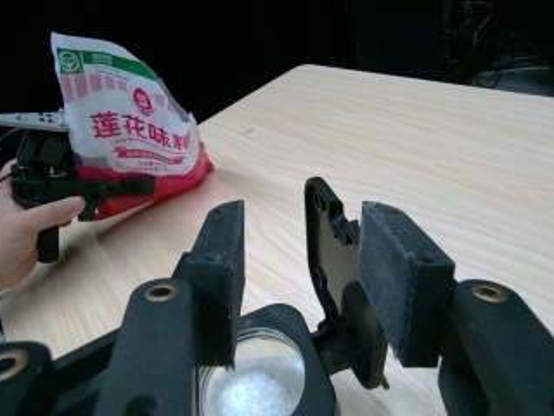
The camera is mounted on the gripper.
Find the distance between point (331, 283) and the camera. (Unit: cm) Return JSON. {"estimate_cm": 18.2}
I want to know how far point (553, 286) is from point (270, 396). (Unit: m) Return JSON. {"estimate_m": 0.214}
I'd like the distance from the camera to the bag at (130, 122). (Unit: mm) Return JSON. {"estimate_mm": 369}
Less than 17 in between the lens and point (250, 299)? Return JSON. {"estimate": true}
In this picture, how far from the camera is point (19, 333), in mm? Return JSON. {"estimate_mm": 366}
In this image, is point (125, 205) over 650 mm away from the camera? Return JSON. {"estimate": false}
